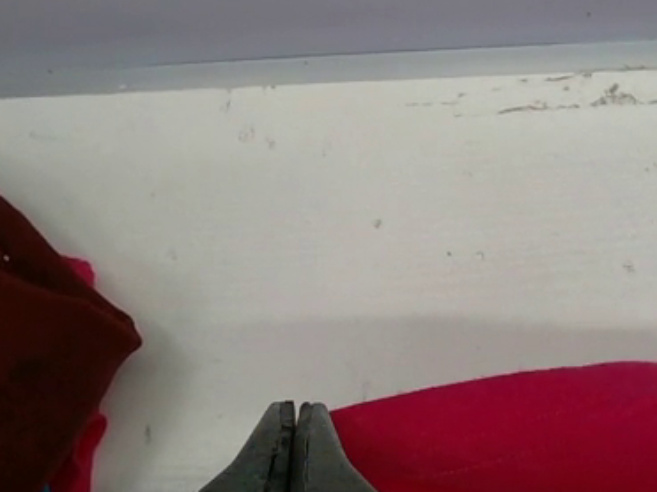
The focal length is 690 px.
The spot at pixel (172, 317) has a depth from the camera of 11.3 inches.
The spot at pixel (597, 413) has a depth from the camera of 9.7 inches.
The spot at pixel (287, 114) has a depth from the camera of 12.7 inches.
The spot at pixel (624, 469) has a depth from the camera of 9.5 inches.
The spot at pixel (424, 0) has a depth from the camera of 12.6 inches.
